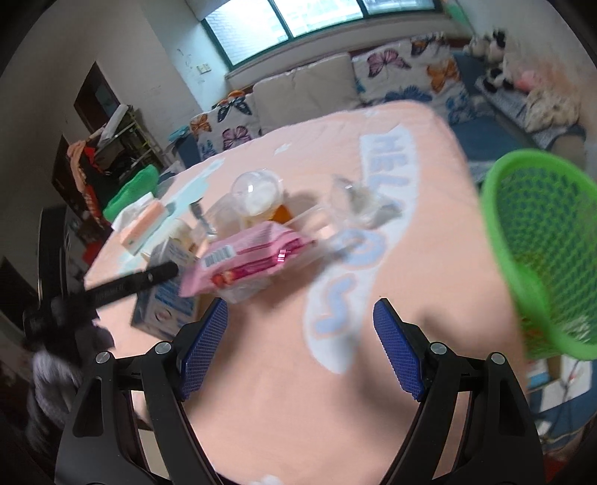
Q: What's the camera depth reading for the carton at (168, 295)? [centimeters]
A: 20.3
Q: How far apart are the spot at (270, 409) and the spot at (427, 278) in real space, point to point? [centimeters]
A: 16.8
Q: For the pink wrapper and the spot at (250, 102), which is farther from the camera?
A: spot at (250, 102)
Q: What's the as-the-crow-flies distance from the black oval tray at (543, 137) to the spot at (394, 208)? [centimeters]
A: no black oval tray visible
Q: Where along the depth axis is the spot at (327, 185), counting from the camera? [centimeters]
A: 31.8
